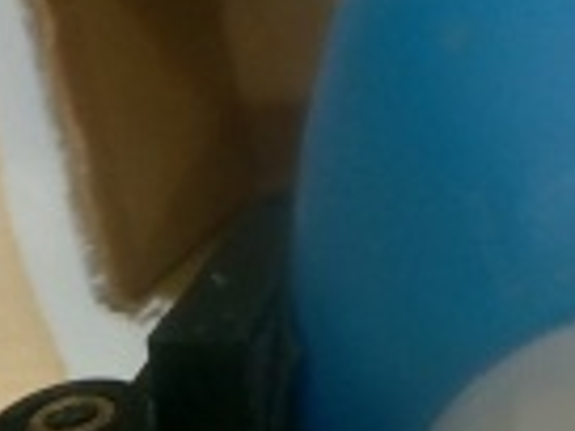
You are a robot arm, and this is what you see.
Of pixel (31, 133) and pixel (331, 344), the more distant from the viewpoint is pixel (31, 133).
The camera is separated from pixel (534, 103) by 7.0 cm.
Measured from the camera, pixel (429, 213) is 7.3 cm away.
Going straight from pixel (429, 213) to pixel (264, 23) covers 37.9 cm.
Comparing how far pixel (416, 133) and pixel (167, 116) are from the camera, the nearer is pixel (416, 133).
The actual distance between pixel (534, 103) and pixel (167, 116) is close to 30.9 cm.
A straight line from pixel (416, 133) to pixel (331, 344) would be 1.9 cm long.
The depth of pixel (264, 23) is 44.0 cm.
